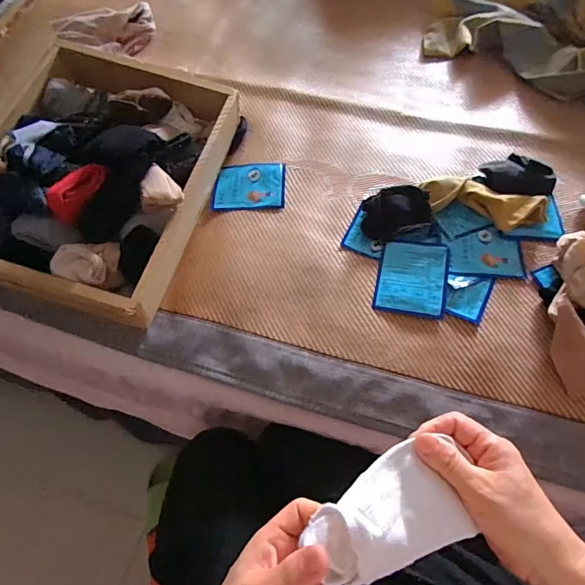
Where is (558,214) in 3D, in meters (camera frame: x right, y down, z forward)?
(0.368, -0.108, 0.587)

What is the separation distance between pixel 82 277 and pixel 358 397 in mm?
357

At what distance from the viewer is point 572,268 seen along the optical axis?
476mm

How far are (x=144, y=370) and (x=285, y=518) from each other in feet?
1.046

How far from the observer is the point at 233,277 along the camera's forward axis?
577 millimetres

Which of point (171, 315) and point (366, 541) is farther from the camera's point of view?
point (171, 315)

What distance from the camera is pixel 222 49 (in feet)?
2.650

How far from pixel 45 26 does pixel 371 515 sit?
0.765 meters

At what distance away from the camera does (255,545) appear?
0.315 metres

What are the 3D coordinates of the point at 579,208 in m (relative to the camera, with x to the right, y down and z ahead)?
(0.397, -0.116, 0.586)

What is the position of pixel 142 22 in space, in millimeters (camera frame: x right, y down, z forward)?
(-285, -513, 805)

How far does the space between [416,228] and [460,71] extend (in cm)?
38.3

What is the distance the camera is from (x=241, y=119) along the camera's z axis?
686 mm

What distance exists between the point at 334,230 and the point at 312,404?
244mm

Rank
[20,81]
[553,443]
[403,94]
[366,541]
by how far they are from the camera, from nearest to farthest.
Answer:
[366,541]
[553,443]
[20,81]
[403,94]

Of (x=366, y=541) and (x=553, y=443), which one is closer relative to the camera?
(x=366, y=541)

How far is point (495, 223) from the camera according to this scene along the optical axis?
1.893ft

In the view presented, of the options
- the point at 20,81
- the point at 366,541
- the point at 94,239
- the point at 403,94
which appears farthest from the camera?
the point at 403,94

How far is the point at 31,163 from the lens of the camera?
522 mm

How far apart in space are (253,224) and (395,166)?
240mm

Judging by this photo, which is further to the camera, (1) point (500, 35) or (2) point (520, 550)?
(1) point (500, 35)

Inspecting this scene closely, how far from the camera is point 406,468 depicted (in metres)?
0.335

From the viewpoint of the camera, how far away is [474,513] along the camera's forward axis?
12.17 inches
